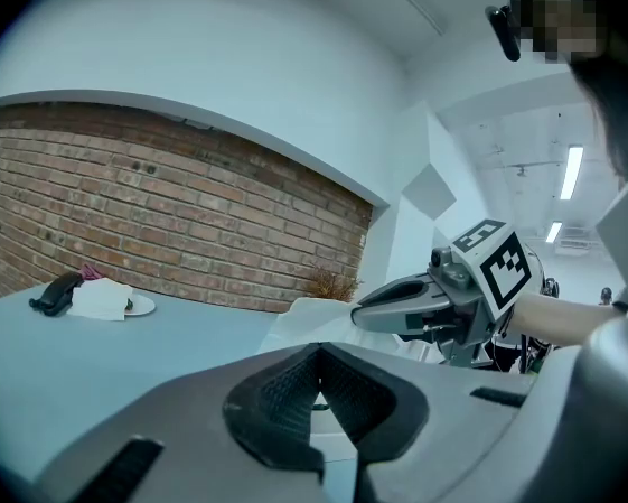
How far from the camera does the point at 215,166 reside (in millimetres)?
581

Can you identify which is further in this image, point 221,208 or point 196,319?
point 221,208

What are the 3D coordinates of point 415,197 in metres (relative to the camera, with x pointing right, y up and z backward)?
(0.566, 0.306, -0.842)

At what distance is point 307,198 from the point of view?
774 millimetres

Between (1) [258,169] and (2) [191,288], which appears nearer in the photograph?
(2) [191,288]

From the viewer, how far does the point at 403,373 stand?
5.9cm

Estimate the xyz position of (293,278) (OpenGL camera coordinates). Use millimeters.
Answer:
(-91, -121, -753)

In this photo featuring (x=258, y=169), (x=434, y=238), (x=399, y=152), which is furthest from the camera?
(x=434, y=238)

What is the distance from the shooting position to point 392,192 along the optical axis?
85.8 cm

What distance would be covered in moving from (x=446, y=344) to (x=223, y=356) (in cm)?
41.1

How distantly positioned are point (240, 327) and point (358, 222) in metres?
0.77

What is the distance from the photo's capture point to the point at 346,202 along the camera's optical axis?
88.0 cm

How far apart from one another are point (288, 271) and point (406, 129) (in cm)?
108.2

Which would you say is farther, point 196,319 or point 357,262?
point 357,262

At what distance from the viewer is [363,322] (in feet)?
0.56

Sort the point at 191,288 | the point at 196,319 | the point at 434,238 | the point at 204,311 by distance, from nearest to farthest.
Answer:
the point at 196,319 < the point at 204,311 < the point at 191,288 < the point at 434,238

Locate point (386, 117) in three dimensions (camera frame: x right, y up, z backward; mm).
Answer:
(447, 844, -856)

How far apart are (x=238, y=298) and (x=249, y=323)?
0.15 m

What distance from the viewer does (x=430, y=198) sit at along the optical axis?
846 mm

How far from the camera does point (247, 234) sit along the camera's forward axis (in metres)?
0.66

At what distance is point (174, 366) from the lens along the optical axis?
0.22 metres

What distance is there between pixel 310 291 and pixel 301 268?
0.415 feet

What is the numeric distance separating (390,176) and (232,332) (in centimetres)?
102.4
